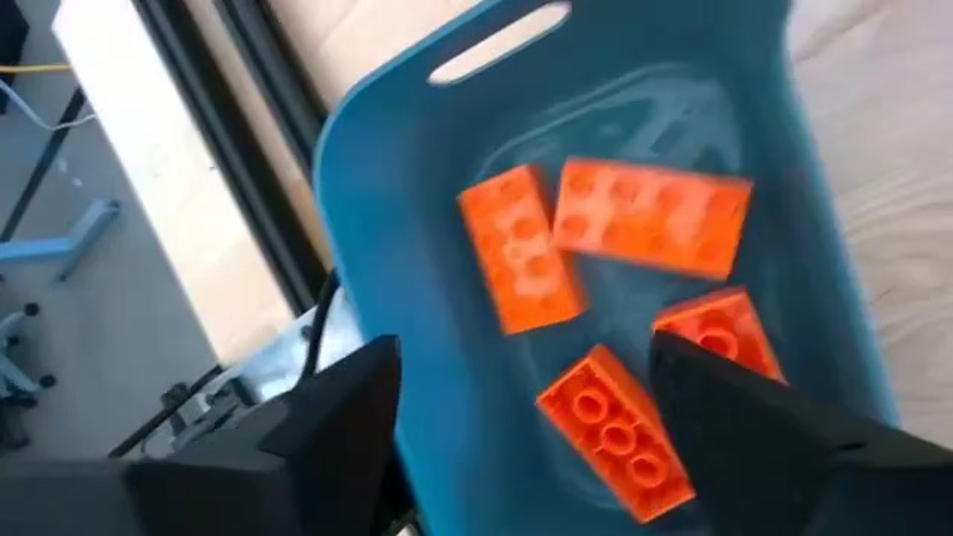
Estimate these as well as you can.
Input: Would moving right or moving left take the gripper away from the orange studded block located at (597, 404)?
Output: left
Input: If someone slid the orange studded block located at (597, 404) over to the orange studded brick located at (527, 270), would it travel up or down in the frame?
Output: up
